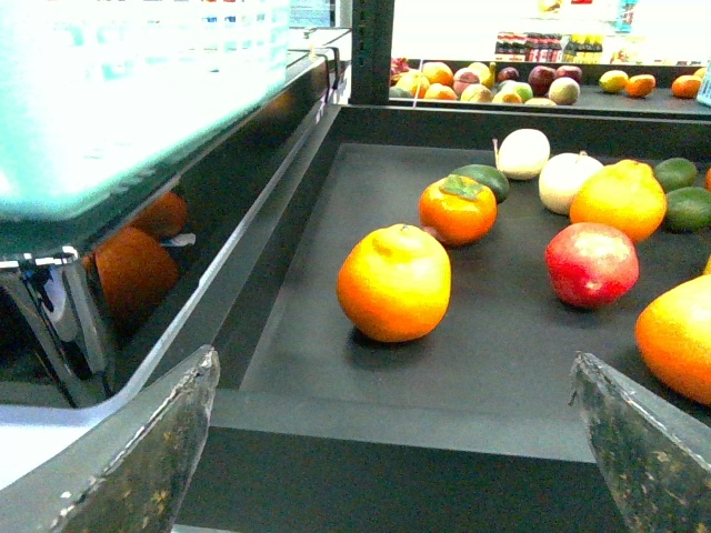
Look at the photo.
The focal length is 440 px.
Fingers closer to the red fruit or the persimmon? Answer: the red fruit
